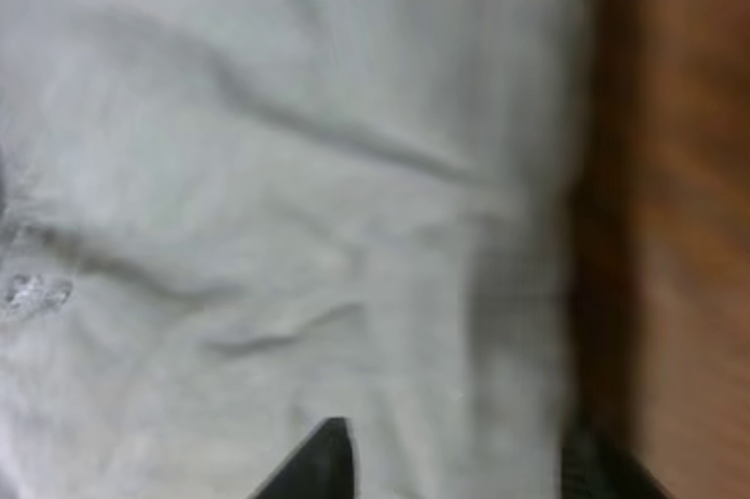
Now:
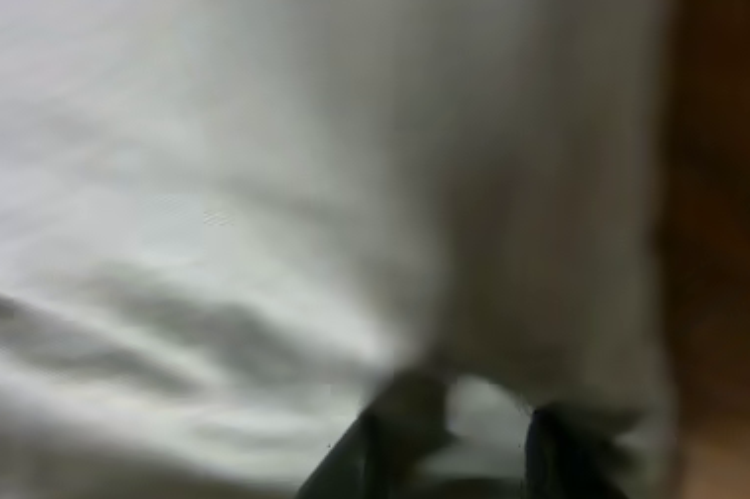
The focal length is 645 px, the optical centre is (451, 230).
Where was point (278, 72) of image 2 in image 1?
[451, 194]
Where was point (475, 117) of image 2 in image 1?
[543, 219]
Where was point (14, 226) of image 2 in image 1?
[289, 267]
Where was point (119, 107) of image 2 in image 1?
[365, 207]
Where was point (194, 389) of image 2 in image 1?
[374, 364]
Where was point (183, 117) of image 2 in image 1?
[398, 213]
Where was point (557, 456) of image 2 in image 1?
on the gripper
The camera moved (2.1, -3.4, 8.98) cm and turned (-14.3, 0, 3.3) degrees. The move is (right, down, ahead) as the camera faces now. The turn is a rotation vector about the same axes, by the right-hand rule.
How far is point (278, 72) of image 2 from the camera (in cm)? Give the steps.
Match in image 1: (451, 194)
Lens distortion: small
Corrected for the turn = (451, 194) rotated by (14.3, 0, -3.3) degrees = (444, 27)
Parallax in x = 444 − 278 = 166 px
Pixels from centre = 444 − 451 = -7 px
Depth = (focal length × move right − pixels from centre × move ahead) / parallax = (645 × 2.1 − (-7) × 8.98) / 166 = (1354.5 − (-62.86)) / 166 = 1417.36 / 166 = 8.5 cm
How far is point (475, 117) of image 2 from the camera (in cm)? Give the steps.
Match in image 1: (543, 219)
Lens distortion: small
Corrected for the turn = (543, 219) rotated by (14.3, 0, -3.3) degrees = (541, 48)
Parallax in y = 48 − 117 = -69 px
Pixels from centre = 48 − 230 = -182 px
Depth = (focal length × move down − pixels from centre × move ahead) / parallax = (645 × (-3.4) − (-182) × 8.98) / (-69) = (-2193 − (-1634.36)) / (-69) = -558.64 / (-69) = 8.1 cm
